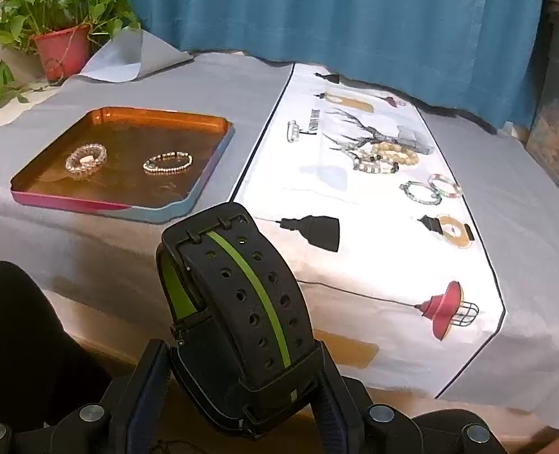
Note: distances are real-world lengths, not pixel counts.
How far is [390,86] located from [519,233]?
19.94 inches

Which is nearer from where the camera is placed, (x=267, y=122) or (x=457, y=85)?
(x=267, y=122)

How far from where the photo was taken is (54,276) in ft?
1.377

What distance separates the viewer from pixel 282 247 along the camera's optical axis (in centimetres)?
33.4

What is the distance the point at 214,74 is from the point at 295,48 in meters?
0.228

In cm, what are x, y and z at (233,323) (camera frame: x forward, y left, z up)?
(7.8, 1.1, -2.3)

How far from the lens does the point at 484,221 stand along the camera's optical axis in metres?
0.434

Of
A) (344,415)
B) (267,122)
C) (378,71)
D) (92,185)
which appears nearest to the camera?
(344,415)

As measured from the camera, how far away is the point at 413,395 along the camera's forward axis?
0.417m

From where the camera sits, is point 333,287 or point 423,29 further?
point 423,29

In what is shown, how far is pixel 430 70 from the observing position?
0.700 metres

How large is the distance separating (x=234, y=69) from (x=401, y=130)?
436 mm

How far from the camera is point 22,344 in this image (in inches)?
10.19

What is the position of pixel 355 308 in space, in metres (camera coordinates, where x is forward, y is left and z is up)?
(0.333, -0.078, -0.080)

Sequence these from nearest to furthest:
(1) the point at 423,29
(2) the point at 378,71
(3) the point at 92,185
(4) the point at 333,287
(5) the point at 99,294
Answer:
(4) the point at 333,287
(3) the point at 92,185
(5) the point at 99,294
(1) the point at 423,29
(2) the point at 378,71

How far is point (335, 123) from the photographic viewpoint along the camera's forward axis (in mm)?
596

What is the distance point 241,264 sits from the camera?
0.083 metres

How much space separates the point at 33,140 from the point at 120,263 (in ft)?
1.020

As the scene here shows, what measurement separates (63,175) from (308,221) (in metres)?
0.320

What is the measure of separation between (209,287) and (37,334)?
0.333m

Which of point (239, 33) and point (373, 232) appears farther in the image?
point (239, 33)

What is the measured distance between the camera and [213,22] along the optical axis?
78.3 centimetres

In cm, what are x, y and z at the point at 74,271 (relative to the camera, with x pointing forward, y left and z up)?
(39.6, 27.3, -5.6)
